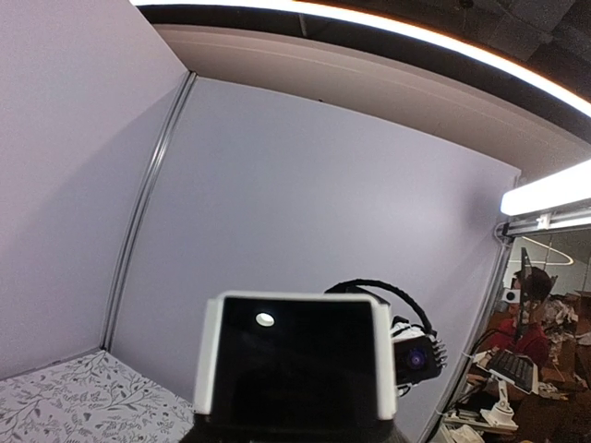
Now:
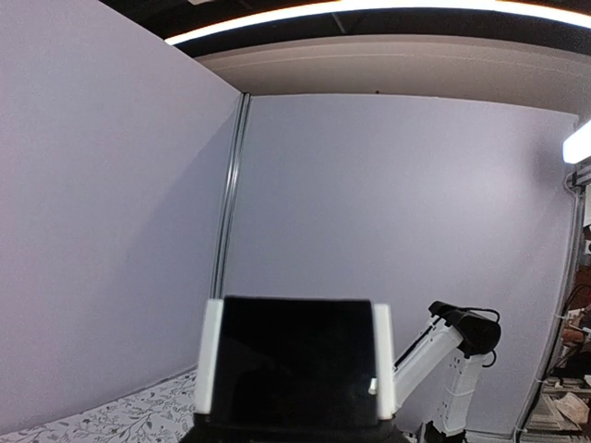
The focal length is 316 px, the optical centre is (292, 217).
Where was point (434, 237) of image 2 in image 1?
[354, 259]
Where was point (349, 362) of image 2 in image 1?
on the gripper
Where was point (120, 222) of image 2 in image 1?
[32, 184]
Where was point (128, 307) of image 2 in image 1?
[26, 279]
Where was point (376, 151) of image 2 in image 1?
[312, 161]
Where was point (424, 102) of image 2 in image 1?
[372, 123]
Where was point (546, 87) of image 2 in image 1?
[487, 134]
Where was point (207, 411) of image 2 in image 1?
on the gripper
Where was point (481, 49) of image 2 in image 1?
[434, 84]
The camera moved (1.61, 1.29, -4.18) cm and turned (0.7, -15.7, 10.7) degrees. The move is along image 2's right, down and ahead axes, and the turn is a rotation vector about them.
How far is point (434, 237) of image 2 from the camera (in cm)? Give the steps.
Match in image 1: (354, 259)
Lens distortion: too large to triangulate
Estimated depth ≈ 76.0 cm
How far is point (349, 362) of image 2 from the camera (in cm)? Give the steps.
Match in image 1: it moves with the camera, so can't triangulate
Estimated depth ≈ 6.7 cm
